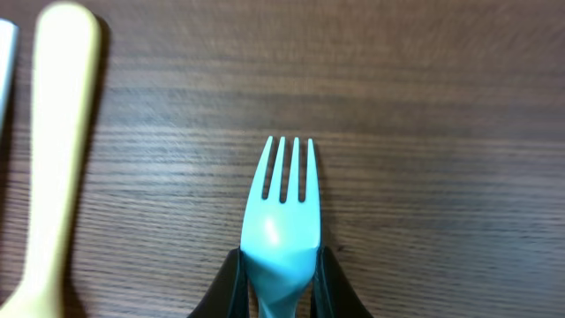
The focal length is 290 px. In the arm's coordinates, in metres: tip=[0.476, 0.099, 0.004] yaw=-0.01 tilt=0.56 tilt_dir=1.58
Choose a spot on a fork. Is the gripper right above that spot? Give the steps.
Fork: at (281, 224)
Where the gripper would land: (280, 261)
Gap right in the picture ~ 0.001 m
Gap up in the picture ~ 0.012 m
Picture right, in the arm's axes = (cos(yaw), sin(yaw)) = (cos(-0.01), sin(-0.01)) = (1.000, -0.010)
Picture up, in the arm's axes = (-sin(yaw), cos(yaw)) = (0.010, 1.000)
Move = gap right * picture right + gap up * picture up = 0.001 * (1.000, -0.010) + 0.012 * (0.010, 1.000) = (0.001, 0.012) m
New position = tip + move = (0.476, 0.099) + (0.001, 0.012) = (0.477, 0.111) m
Distance to move = sqrt(0.001**2 + 0.012**2) = 0.012 m
Lined up (within 0.02 m)? 0.012 < 0.02, so yes
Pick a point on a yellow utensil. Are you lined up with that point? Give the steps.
Yellow utensil: at (67, 32)
Where the gripper would land: (280, 261)
Gap right in the picture ~ -0.084 m
Gap up in the picture ~ 0.083 m
Picture right, in the arm's axes = (cos(yaw), sin(yaw)) = (cos(-0.01), sin(-0.01)) = (1.000, -0.010)
Picture up, in the arm's axes = (-sin(yaw), cos(yaw)) = (0.010, 1.000)
Move = gap right * picture right + gap up * picture up = -0.084 * (1.000, -0.010) + 0.083 * (0.010, 1.000) = (-0.083, 0.084) m
New position = tip + move = (0.476, 0.099) + (-0.083, 0.084) = (0.393, 0.183) m
Distance to move = sqrt((-0.083)**2 + 0.084**2) = 0.118 m
Lined up (within 0.02 m)? 0.118 >= 0.02, so no
